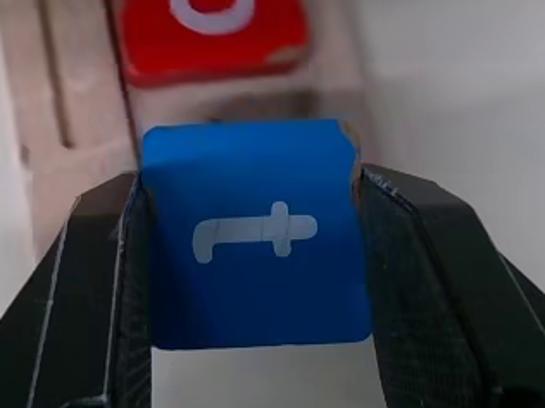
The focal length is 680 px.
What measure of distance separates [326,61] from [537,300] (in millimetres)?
61

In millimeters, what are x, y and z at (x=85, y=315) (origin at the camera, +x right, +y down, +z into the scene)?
(-18, 11, 67)

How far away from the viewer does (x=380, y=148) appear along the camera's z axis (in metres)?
0.12

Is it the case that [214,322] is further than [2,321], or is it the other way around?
[214,322]

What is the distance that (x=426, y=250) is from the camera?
0.08m

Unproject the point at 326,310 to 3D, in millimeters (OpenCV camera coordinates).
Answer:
(7, 14, 95)

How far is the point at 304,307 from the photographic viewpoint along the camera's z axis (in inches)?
3.72

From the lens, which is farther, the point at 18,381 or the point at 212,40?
the point at 212,40

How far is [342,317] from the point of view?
0.10m

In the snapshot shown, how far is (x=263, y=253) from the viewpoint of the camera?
9.4cm

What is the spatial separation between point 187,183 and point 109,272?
2.6 centimetres

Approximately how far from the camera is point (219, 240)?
0.09 meters

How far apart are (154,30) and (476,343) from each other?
0.07 meters

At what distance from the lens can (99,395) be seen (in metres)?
0.06

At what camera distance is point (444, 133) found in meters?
0.13

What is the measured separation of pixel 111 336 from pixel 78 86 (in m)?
0.06

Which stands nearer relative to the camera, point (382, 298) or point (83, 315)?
point (83, 315)

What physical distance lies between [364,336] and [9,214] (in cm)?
6.3

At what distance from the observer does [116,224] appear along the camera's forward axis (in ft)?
0.26

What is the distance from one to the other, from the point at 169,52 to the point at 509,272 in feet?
0.20

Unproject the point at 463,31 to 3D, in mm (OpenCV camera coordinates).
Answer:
(36, -33, 131)
